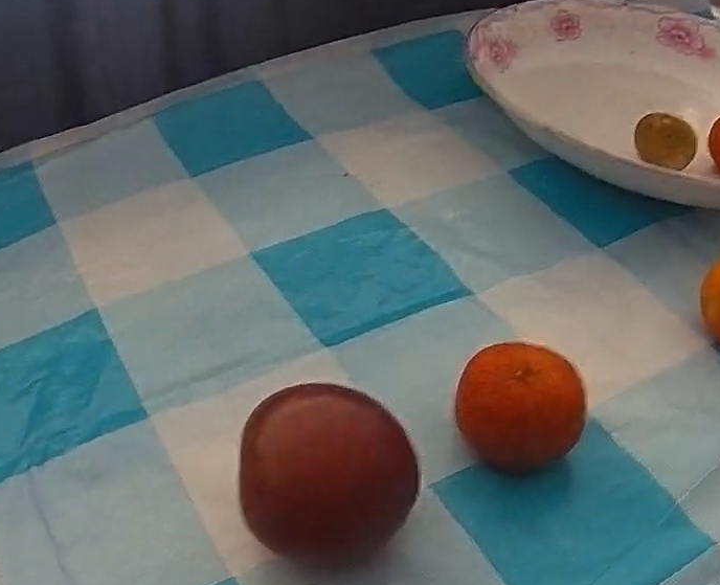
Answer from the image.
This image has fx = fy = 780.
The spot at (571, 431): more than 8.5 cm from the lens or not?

yep

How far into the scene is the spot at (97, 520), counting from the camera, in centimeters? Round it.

19 cm

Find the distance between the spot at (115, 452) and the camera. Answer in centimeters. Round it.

20 cm

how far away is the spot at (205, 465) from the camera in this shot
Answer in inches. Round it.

8 in

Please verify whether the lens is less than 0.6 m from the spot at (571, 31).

yep

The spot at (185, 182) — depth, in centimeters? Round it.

31 cm

